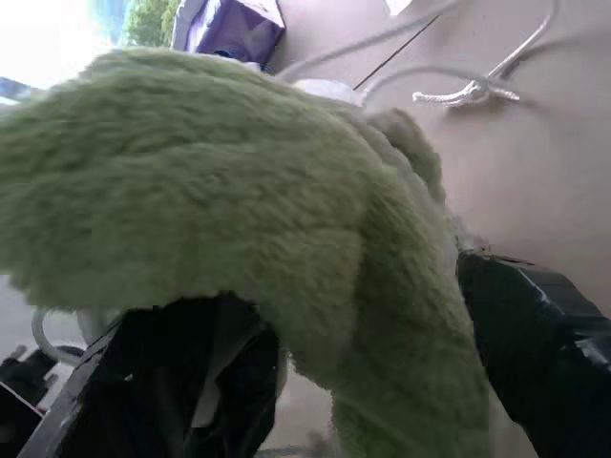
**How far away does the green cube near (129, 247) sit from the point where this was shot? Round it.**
Green cube not visible.

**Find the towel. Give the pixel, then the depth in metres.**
(238, 192), 0.06 meters

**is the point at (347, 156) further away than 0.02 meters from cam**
Yep.

